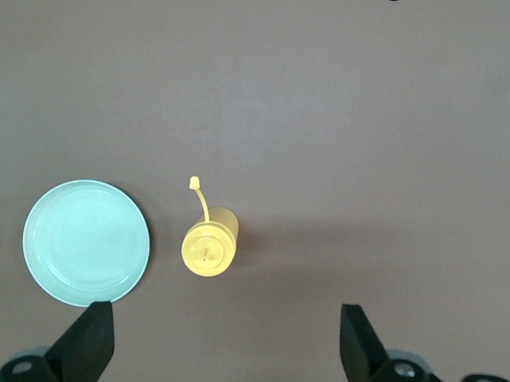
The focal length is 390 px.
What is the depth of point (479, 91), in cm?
60.1
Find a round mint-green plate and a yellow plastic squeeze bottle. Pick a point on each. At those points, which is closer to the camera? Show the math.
Round mint-green plate: pixel (85, 240), depth ≈ 61.4 cm
Yellow plastic squeeze bottle: pixel (209, 241), depth ≈ 44.2 cm
Compare the depths: 44.2 < 61.4
Closer to the camera: yellow plastic squeeze bottle
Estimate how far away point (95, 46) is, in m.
0.610
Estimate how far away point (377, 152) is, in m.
0.607
